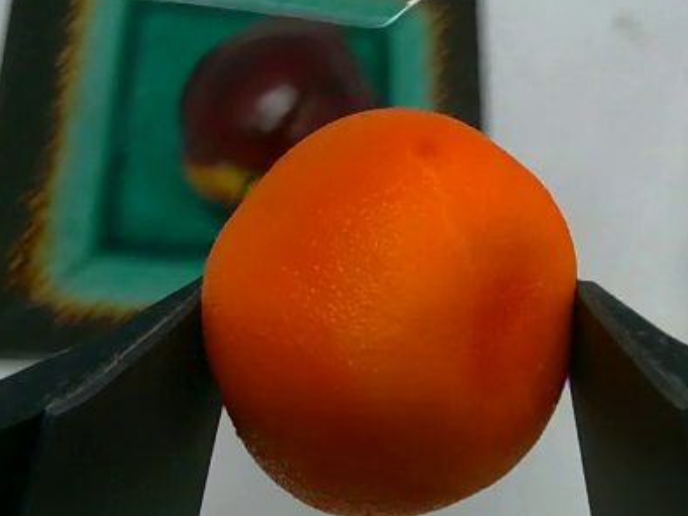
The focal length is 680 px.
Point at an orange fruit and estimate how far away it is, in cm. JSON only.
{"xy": [390, 306], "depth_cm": 10.5}
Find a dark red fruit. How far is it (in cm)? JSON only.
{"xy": [267, 107], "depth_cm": 25.1}
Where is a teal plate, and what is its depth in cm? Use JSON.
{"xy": [65, 186], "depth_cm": 26.6}
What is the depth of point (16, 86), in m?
0.263
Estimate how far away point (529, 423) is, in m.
0.119
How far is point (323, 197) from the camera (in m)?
0.111
